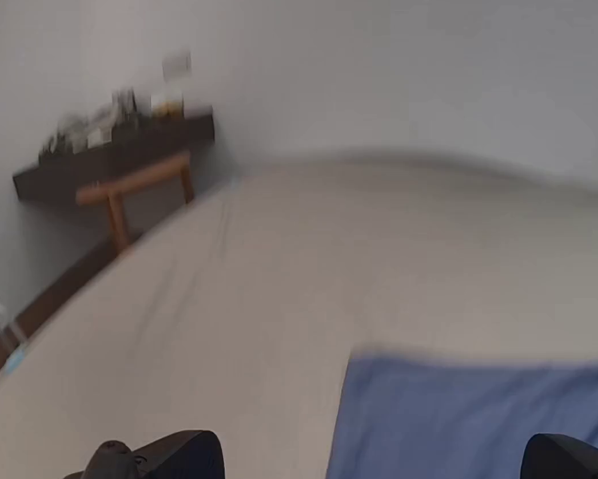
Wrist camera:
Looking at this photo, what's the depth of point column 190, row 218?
90.0 cm
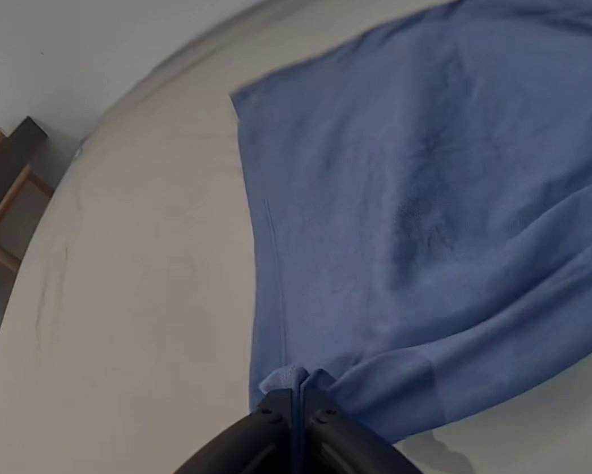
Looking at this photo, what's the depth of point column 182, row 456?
17.6 cm
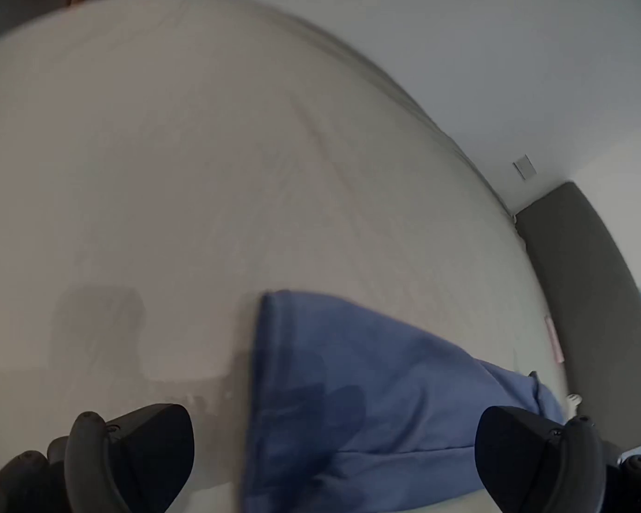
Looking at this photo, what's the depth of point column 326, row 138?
32.2 cm
